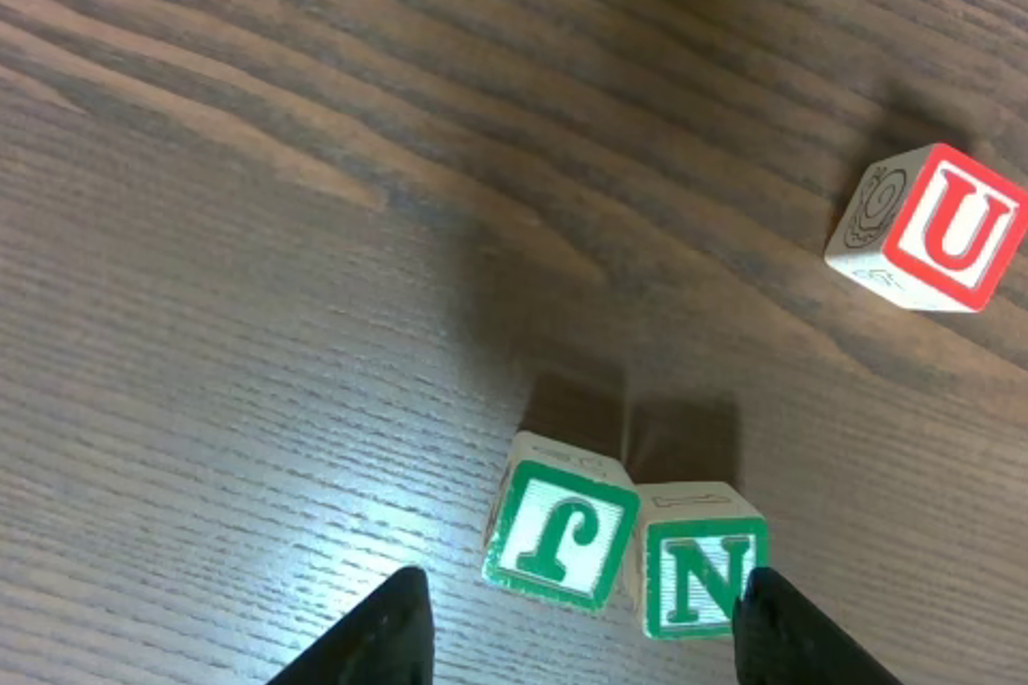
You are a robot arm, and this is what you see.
**Would the cube seen at (562, 521) make it through a 2 centimetres-wide passage? Reply YES or NO.**
NO.

**How long would a straight line from the cube seen at (562, 521) to the block seen at (924, 245) be in centimeters?**
10.5

**From where this photo was taken, how far away is the cube seen at (562, 521) in centimeters?**
15.7

